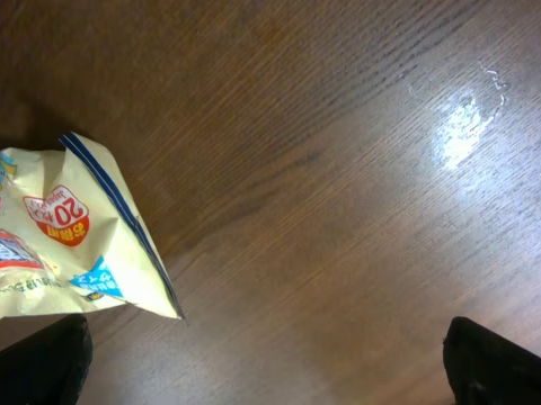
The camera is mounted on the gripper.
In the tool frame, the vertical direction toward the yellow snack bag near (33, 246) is down.
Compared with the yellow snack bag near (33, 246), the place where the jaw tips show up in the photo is lower.
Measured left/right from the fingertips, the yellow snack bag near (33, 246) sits 12.2 centimetres left.
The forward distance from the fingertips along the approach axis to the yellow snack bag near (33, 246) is 9.0 centimetres.
